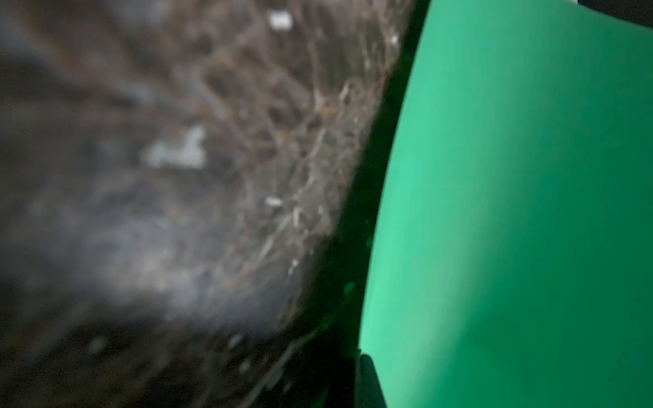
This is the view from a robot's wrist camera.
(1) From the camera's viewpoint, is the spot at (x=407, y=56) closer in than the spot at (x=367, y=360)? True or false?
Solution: True
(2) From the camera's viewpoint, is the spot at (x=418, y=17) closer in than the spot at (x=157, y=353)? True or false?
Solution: False
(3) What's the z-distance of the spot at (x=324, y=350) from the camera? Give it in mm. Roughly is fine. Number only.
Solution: 78
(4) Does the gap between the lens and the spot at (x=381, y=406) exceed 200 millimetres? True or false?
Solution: False
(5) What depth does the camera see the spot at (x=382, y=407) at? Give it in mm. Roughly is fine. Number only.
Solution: 69
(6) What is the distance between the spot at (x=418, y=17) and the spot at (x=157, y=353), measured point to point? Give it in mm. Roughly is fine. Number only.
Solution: 74
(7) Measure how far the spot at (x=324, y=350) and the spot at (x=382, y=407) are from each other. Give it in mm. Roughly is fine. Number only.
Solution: 19
